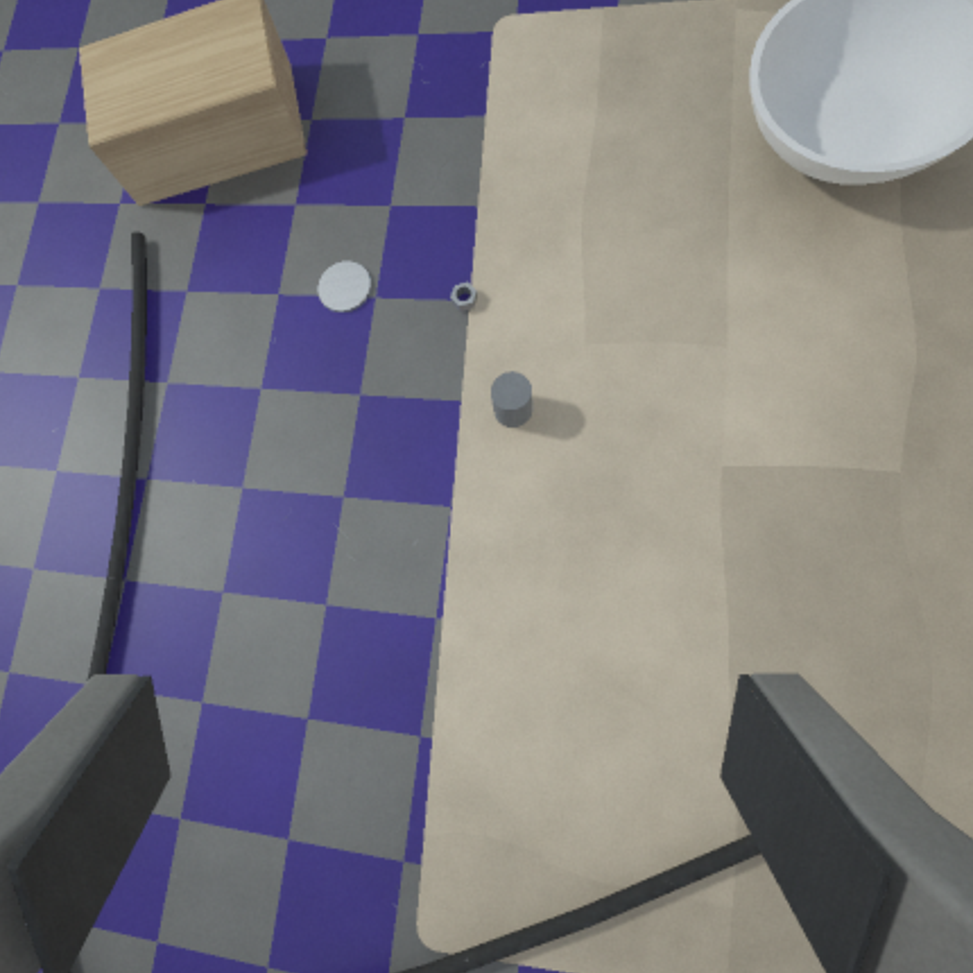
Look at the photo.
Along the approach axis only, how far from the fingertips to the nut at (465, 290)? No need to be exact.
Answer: 22 cm.
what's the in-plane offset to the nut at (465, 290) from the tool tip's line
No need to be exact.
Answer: 1 cm to the right, 6 cm up.
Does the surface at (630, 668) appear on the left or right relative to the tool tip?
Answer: Right.
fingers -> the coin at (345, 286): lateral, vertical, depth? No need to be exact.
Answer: 4 cm to the left, 6 cm up, 23 cm forward.
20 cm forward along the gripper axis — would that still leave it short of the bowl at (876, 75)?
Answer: Yes.
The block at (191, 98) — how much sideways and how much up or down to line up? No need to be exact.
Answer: 10 cm to the left, 13 cm up.
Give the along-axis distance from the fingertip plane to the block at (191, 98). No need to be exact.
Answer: 25 cm.
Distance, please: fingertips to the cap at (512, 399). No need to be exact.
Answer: 18 cm.
